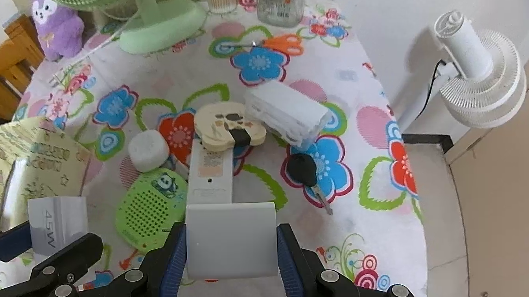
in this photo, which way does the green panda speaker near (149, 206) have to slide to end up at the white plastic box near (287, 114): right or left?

right

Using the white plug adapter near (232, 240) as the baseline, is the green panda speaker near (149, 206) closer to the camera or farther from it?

farther

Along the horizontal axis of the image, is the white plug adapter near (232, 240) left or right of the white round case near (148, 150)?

right

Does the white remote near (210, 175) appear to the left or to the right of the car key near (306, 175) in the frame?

left

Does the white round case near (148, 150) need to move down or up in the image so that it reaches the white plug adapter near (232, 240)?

down

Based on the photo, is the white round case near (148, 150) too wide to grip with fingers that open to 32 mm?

yes

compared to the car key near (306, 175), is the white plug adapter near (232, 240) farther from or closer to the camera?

closer

